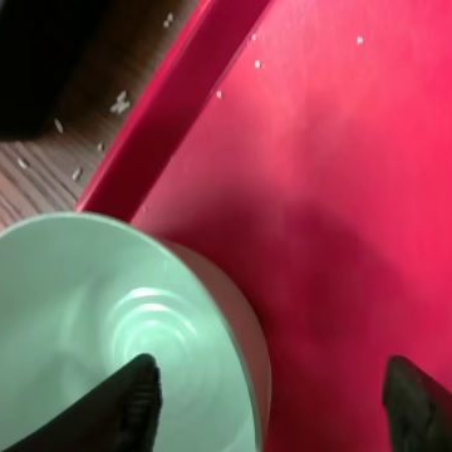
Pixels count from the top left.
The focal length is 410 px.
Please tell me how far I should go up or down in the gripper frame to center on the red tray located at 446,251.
up: 0.9 centimetres

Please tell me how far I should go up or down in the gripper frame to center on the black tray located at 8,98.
up: 5.1 centimetres

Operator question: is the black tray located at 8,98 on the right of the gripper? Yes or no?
no

